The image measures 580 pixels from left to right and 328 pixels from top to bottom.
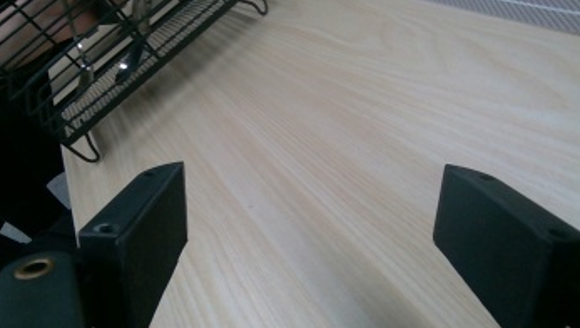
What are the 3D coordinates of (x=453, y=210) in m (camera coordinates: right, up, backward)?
(0.041, -0.012, -0.094)

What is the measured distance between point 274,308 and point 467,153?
107 millimetres

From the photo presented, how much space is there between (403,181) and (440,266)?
41 mm

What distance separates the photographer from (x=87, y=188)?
0.913 feet

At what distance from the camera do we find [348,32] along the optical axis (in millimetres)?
248

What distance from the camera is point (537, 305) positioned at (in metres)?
0.068

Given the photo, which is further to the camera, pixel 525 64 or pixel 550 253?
pixel 525 64

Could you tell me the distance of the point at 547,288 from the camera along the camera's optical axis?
0.067 meters

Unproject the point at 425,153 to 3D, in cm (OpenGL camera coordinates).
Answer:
(6.2, 0.5, -17.0)

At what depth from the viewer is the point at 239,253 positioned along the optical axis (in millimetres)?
181

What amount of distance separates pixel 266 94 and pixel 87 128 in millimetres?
142

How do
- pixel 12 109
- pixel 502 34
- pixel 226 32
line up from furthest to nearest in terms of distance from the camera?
pixel 12 109
pixel 226 32
pixel 502 34

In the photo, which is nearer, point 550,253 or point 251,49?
point 550,253

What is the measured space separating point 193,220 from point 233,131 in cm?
6.6

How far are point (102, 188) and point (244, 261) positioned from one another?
0.154 m

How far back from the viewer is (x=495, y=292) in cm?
7.9

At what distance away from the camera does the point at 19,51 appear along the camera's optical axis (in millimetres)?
406

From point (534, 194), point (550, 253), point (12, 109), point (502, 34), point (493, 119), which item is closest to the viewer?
point (550, 253)

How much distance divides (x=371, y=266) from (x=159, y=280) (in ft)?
0.314

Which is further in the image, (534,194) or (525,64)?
(525,64)

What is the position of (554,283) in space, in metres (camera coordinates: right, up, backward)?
(0.047, -0.021, -0.067)

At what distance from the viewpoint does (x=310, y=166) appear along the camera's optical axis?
19.5cm

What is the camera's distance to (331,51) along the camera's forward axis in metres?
0.245
